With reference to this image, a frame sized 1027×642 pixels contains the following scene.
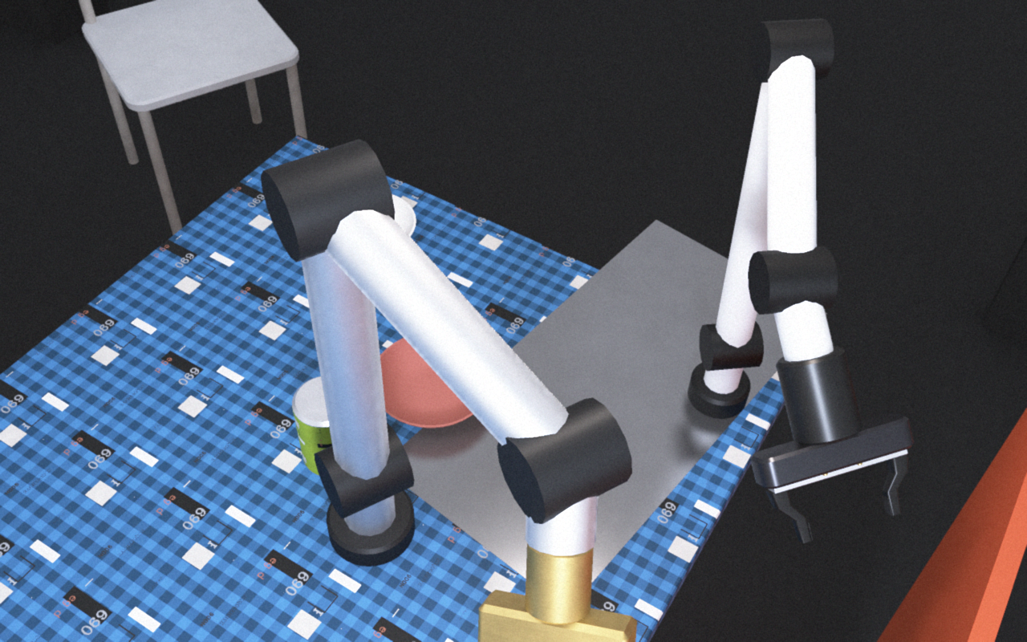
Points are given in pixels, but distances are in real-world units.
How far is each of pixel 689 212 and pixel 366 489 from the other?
2.043 metres

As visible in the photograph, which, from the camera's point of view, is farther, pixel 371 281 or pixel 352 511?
pixel 352 511

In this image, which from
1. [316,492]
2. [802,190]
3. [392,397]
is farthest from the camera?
[392,397]

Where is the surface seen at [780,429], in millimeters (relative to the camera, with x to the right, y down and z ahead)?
(624, 254, 2473)

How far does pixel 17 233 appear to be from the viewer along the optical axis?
2839mm

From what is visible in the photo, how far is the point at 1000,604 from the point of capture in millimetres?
944

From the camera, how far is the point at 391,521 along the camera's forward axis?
1.182m

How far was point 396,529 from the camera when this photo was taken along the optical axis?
3.883 ft

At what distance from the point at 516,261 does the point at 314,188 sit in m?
0.735

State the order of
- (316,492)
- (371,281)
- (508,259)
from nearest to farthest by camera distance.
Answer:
(371,281) < (316,492) < (508,259)

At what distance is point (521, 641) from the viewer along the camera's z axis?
34.76 inches

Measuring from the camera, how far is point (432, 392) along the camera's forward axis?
1.353 metres

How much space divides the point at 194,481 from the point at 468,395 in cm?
56.4

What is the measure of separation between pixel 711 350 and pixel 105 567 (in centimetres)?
73.8

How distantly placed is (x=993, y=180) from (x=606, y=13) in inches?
54.35

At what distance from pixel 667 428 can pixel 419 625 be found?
400mm

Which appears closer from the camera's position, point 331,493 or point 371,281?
point 371,281

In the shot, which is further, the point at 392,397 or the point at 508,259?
the point at 508,259

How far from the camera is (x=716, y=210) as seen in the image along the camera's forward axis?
9.776 feet

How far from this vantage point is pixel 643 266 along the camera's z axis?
1522mm

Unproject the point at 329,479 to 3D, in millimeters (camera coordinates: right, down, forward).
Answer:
(-191, 165, 1098)

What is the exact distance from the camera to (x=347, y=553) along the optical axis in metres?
1.175

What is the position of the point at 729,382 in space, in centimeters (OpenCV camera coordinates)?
(26.8, 7.6, 130.9)
